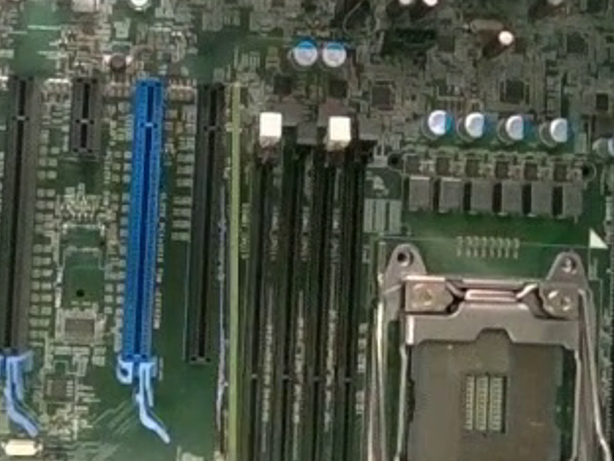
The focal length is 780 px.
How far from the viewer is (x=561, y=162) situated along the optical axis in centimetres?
27.8

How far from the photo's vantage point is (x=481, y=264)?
27.2cm

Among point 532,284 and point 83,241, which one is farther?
point 532,284

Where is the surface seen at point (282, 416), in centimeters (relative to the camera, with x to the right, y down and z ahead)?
(-0.9, 6.1, 25.8)

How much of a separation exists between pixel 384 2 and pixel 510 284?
0.104 metres

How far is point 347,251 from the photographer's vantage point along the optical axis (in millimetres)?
262

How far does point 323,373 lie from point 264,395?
0.81 inches

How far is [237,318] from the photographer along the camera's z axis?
25.5 centimetres

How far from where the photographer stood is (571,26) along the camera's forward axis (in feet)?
0.920

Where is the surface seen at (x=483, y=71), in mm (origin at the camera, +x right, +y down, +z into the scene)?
(59, -54, 274)

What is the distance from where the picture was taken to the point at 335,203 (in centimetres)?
26.2

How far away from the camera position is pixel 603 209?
11.04 inches

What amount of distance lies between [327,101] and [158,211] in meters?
0.068

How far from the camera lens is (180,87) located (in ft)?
0.837

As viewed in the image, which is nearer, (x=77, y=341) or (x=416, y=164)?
(x=77, y=341)

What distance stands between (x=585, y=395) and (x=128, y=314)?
155 mm
